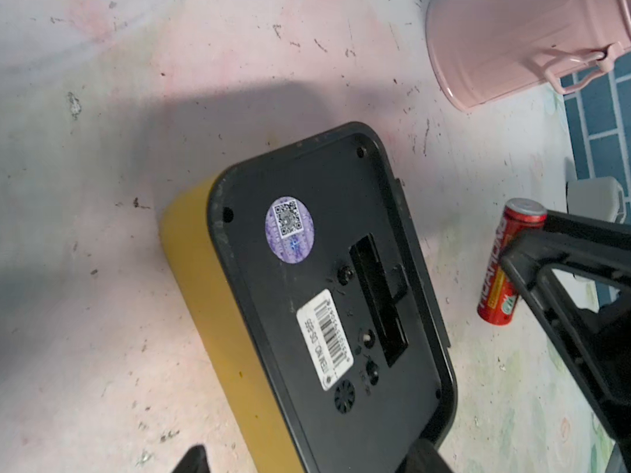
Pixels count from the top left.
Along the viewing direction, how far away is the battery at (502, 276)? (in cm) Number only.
14.5
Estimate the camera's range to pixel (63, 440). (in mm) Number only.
121
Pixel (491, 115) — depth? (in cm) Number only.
36.3
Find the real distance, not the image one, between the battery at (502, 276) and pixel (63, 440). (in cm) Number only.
15.4
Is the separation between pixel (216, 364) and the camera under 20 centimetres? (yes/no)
yes
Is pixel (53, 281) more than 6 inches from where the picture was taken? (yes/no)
no
